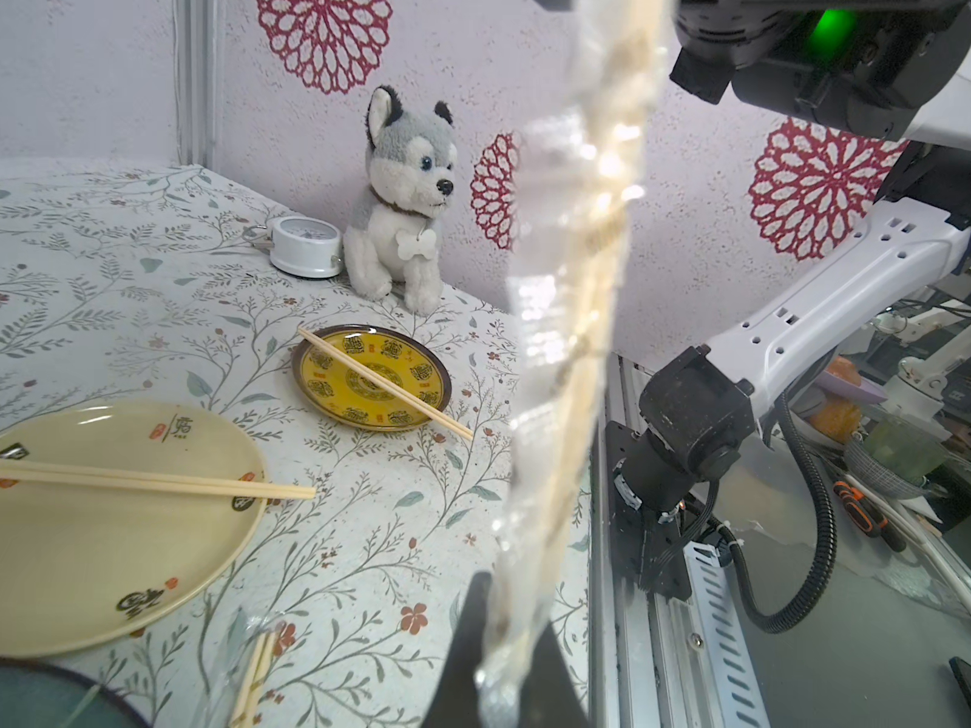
**How far must the end effector move forward until its tips are level with the yellow plate at (81,562) (centimetres)?**
Around 8.1 cm.

**How far to the side of the end effector does the yellow plate at (81,562) lie (centimetres)?**
22.2 cm to the left.

